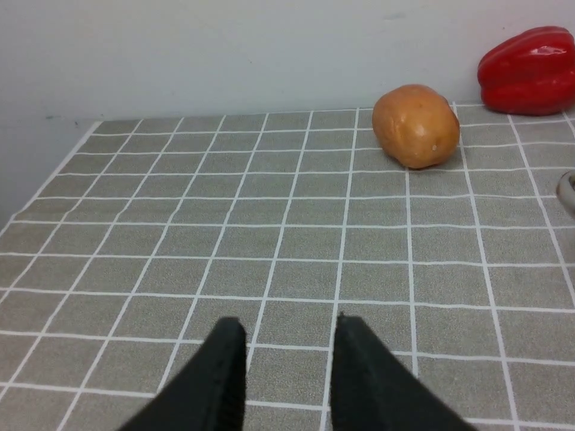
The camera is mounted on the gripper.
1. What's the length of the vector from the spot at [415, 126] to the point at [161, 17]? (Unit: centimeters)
28.4
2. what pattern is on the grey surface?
It has a grid of pale lines forming rectangles.
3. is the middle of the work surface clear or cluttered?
The middle of the surface is clear.
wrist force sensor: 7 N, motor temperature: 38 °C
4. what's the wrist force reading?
The wrist force sensor reads 7 N.
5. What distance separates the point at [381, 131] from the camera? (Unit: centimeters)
46.4
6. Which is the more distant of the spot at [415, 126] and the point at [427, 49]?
point at [427, 49]
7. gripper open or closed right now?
Open, fingers apart
